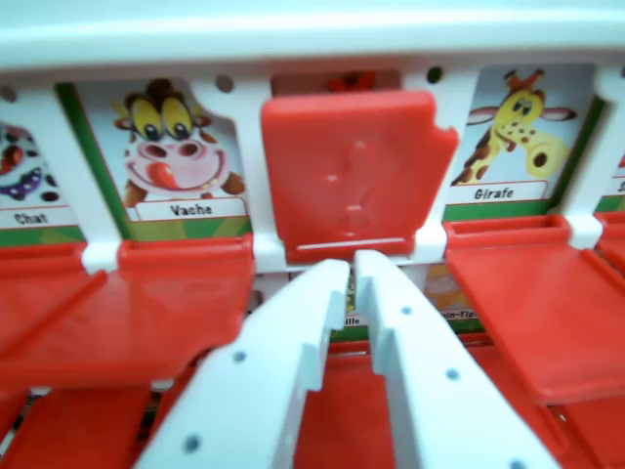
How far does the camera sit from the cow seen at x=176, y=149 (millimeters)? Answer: 60 millimeters.
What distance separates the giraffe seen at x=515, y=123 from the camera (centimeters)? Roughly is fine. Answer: 6 centimeters.
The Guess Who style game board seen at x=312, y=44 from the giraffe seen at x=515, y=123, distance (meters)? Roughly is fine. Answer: 0.04 meters.
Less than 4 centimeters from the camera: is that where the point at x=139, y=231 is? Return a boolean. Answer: False
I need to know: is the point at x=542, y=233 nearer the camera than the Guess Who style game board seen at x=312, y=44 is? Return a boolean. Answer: False
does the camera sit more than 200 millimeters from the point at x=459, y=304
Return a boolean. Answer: False
